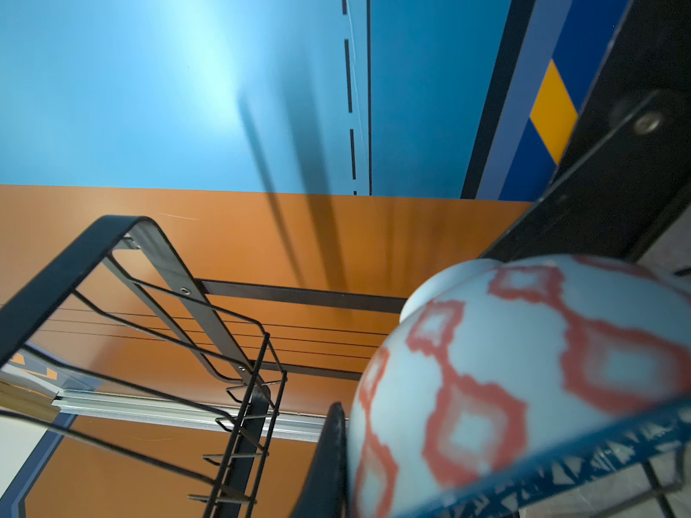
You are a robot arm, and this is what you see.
Point x=517, y=30 and point x=432, y=28: distance (centimeters)? Number only.
Answer:
4.0
What distance separates point x=517, y=202 from the camera (centimeters)? Number only.
Answer:
19.9
Work out how far point x=517, y=30 is from the camera's viewpoint. Give it in centimeters. Number only.
Answer:
13.1
how far away is point x=72, y=153 from point x=162, y=216
Give it in centimeters. Number only.
Answer:
6.9
Measure how far point x=517, y=202 and point x=142, y=473 are from each other. Give it in centimeters. Number only.
Answer:
88.7
